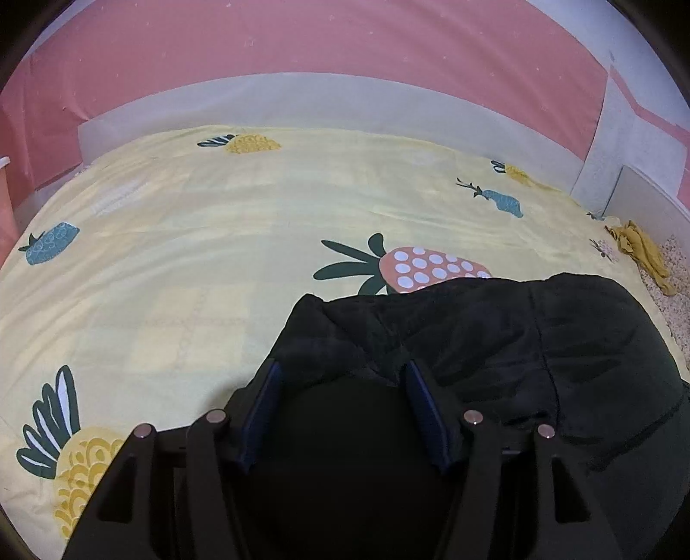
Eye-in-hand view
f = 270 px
Depth to the surface at [211, 224], please.
A. 0.27m
B. 0.17m
A. 0.27m
Which of these is closer to the viewer: the surface at [242, 408] or the surface at [363, 171]?
A. the surface at [363, 171]
B. the surface at [242, 408]
B. the surface at [242, 408]
Camera distance of the surface at [183, 123]?
A. 0.47m
B. 0.32m
A. 0.47m
How far from the camera would you say the surface at [437, 432] is?
A. 0.07m
B. 0.11m
A. 0.07m
How far into the scene is the surface at [131, 298], counting from the camera?
A. 0.12m
B. 0.25m
C. 0.18m
C. 0.18m
Camera-to-surface at [449, 247] range?
A. 0.30m
B. 0.15m
A. 0.30m
How much is the distance from the surface at [242, 408] to the surface at [211, 224]?
A. 0.53m
B. 0.25m
B. 0.25m
